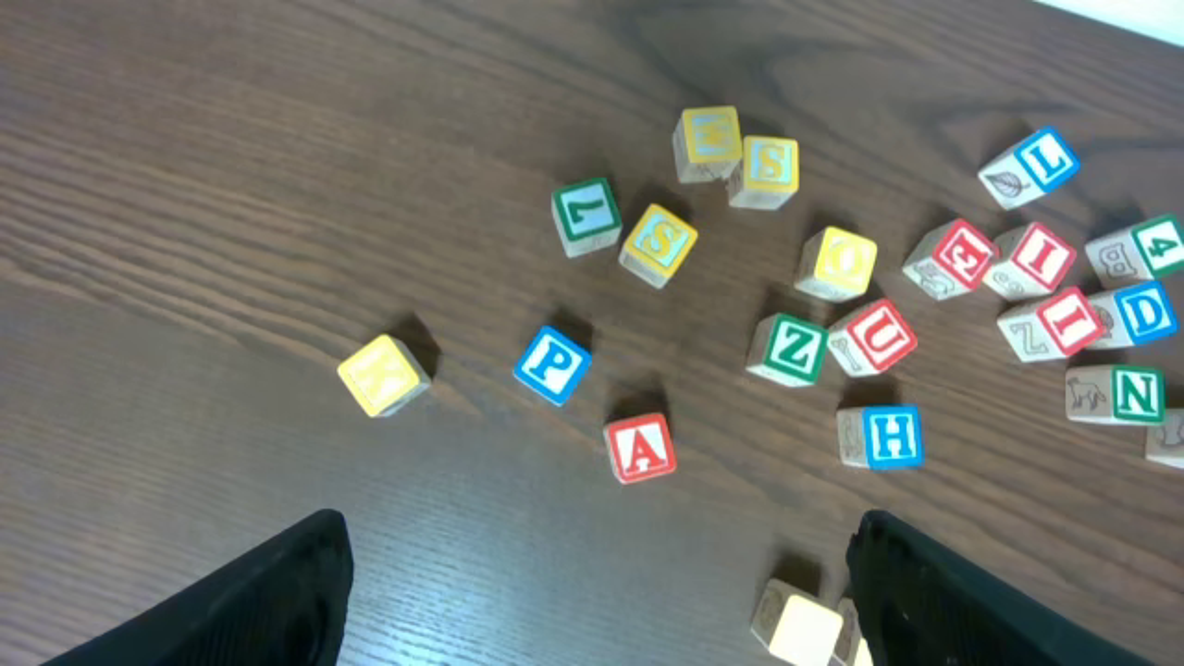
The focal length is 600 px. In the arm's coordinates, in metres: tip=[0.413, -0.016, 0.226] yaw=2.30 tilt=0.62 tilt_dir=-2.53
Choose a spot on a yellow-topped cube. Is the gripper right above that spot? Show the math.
Yellow-topped cube: pixel (709, 150)
Where the gripper would land: (555, 464)
Gap right in the image ≈ 0.078 m
Gap up in the image ≈ 0.168 m
Image right, in the arm's axes = (cos(yaw), sin(yaw)) = (cos(2.30), sin(2.30)) = (-0.666, 0.746)
Image up, in the arm's axes = (-sin(yaw), cos(yaw)) = (-0.746, -0.666)
Move = gap right × image right + gap up × image up = 0.078 × (-0.666, 0.746) + 0.168 × (-0.746, -0.666) = (-0.177, -0.054) m
Target = tip + move = (0.413, -0.016) + (-0.177, -0.054) = (0.236, -0.070) m
Distance to move = √((-0.177)² + (-0.054)²) = 0.185 m
Lined up (within 0.02 m)? 0.185 ≥ 0.02, so no
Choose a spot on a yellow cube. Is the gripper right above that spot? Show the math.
Yellow cube: pixel (659, 243)
Where the gripper would land: (555, 464)
Gap right in the image ≈ 0.051 m
Gap up in the image ≈ 0.115 m
Image right, in the arm's axes = (cos(yaw), sin(yaw)) = (cos(2.30), sin(2.30)) = (-0.666, 0.746)
Image up, in the arm's axes = (-sin(yaw), cos(yaw)) = (-0.746, -0.666)
Move = gap right × image right + gap up × image up = 0.051 × (-0.666, 0.746) + 0.115 × (-0.746, -0.666) = (-0.120, -0.039) m
Target = tip + move = (0.413, -0.016) + (-0.120, -0.039) = (0.293, -0.055) m
Distance to move = √((-0.120)² + (-0.039)²) = 0.126 m
Lined up (within 0.02 m)? 0.126 ≥ 0.02, so no
